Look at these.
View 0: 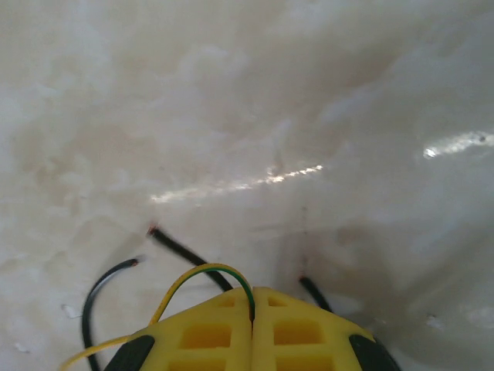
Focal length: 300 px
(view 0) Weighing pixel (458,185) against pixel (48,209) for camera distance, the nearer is pixel (458,185).
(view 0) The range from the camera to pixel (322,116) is 93 millimetres.
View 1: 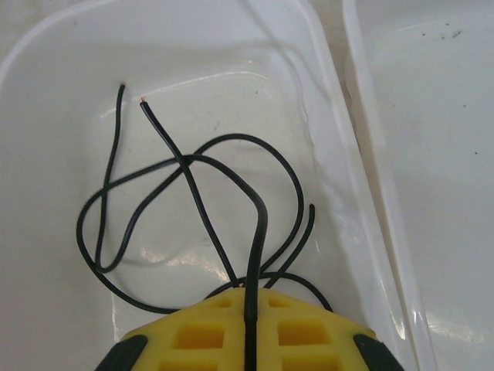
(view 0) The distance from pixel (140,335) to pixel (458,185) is 90 millimetres.
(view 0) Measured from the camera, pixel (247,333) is 65 millimetres away.
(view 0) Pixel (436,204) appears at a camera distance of 86 millimetres.
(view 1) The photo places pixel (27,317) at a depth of 139 millimetres.
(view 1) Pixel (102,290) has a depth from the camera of 178 millimetres.
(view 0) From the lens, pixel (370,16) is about 85 millimetres away.
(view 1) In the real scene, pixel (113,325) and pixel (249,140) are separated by 135 millimetres, point to point.
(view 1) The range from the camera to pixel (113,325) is 175 millimetres.
